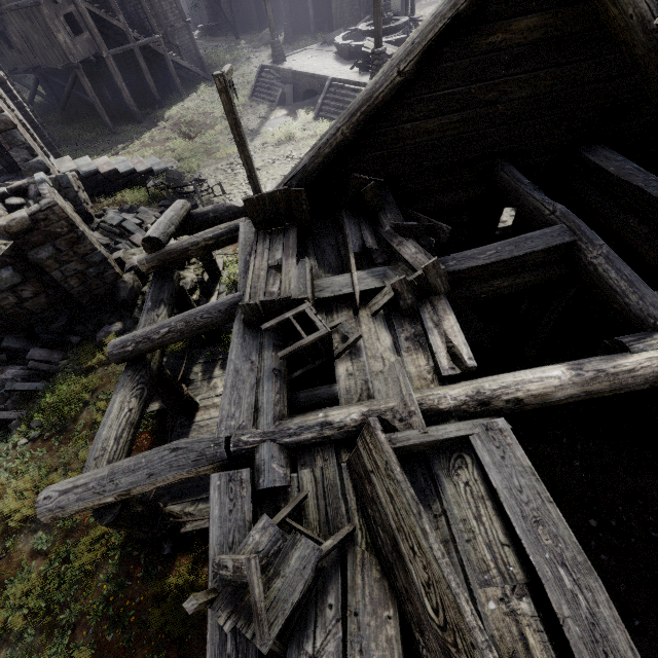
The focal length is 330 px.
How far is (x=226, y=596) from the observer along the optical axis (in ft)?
7.38

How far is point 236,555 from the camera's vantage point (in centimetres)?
226

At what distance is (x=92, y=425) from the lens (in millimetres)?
7402

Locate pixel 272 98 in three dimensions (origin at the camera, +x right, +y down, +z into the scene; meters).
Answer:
(-3.75, -15.45, 22.02)

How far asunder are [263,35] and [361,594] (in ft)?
149

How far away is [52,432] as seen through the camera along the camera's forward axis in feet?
23.8

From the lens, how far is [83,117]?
23.3 m

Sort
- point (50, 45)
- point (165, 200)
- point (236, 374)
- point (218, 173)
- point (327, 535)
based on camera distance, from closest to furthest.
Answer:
point (327, 535)
point (236, 374)
point (165, 200)
point (218, 173)
point (50, 45)

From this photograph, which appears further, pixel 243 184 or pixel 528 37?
pixel 243 184

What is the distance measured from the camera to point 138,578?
5547 mm

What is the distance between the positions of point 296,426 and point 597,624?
8.49 ft

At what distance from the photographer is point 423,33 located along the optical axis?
453cm

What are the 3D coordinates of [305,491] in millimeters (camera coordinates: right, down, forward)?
(-215, 1514, 3057)

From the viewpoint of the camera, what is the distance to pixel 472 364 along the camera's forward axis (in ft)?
11.6

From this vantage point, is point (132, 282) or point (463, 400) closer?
point (463, 400)

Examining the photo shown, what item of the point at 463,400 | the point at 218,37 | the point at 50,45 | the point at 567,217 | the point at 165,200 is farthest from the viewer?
the point at 218,37

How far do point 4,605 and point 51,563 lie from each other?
0.77m

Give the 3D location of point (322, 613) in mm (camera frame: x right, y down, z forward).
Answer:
(-47, 2015, 2332)

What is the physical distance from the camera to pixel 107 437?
457 cm

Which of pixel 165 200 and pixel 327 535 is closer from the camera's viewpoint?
pixel 327 535

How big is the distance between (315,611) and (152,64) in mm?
35972

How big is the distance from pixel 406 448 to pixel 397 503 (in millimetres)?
535

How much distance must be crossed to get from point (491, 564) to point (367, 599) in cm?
100
